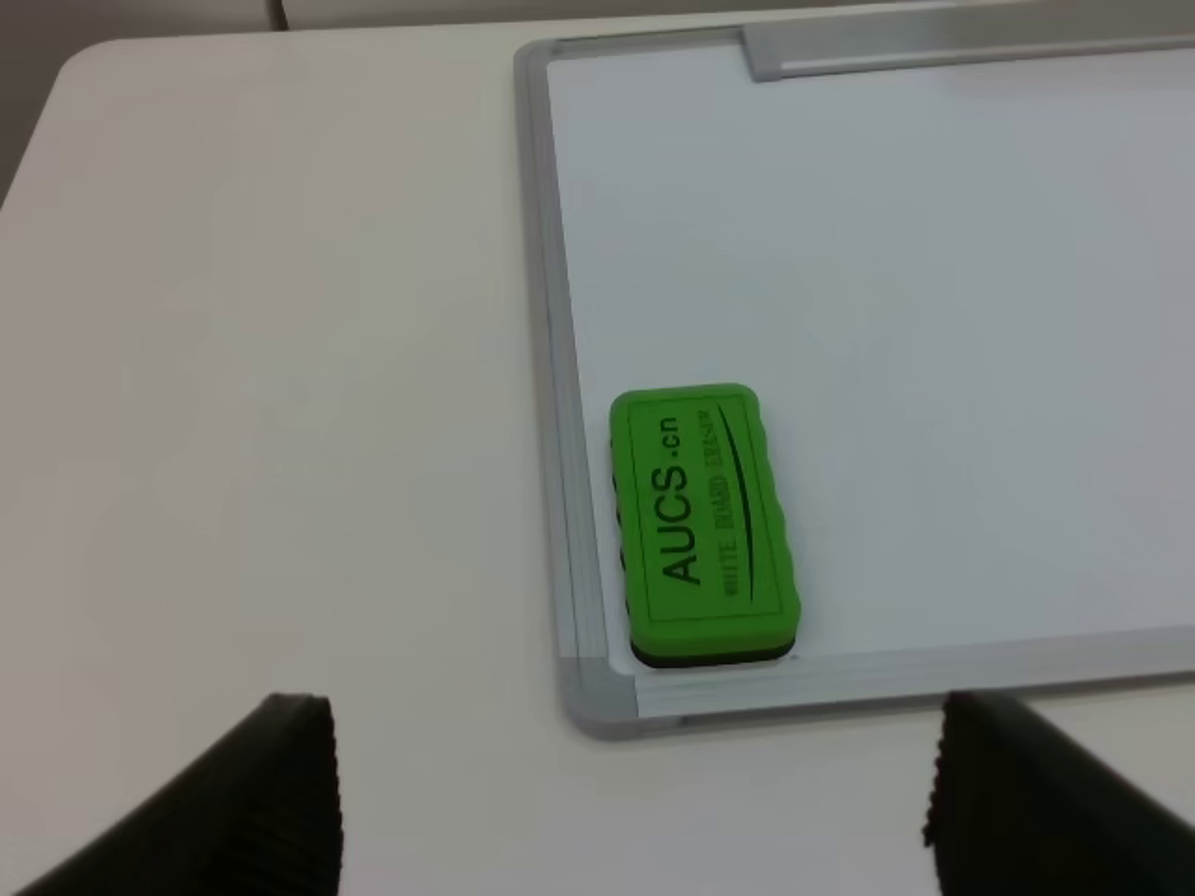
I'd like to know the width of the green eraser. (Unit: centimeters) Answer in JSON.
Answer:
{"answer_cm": 5.9}
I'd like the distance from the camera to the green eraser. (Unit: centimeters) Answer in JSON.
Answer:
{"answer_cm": 40.1}
